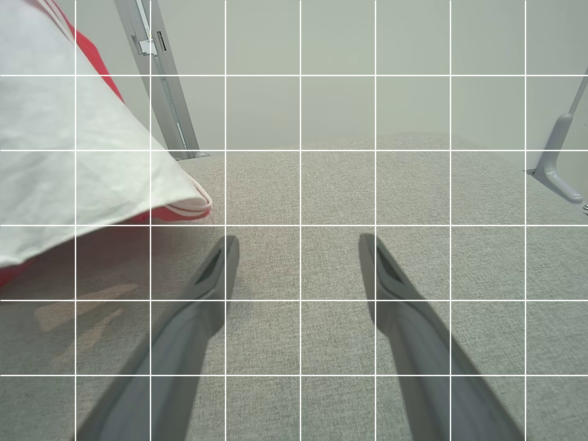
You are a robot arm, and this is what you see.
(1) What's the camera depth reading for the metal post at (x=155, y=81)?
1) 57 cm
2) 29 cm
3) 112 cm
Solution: 1
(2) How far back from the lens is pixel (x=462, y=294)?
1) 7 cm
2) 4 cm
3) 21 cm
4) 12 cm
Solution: 3
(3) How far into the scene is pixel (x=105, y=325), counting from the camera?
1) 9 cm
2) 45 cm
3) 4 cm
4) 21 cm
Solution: 4
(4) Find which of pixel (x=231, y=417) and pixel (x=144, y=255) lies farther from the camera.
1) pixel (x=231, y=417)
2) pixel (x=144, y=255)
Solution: 2
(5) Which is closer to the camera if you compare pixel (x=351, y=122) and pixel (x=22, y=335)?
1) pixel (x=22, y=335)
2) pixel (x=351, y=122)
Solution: 1
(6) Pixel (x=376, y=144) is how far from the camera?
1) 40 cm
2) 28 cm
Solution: 1
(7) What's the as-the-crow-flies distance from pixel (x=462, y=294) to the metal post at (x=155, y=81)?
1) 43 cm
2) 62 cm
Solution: 2
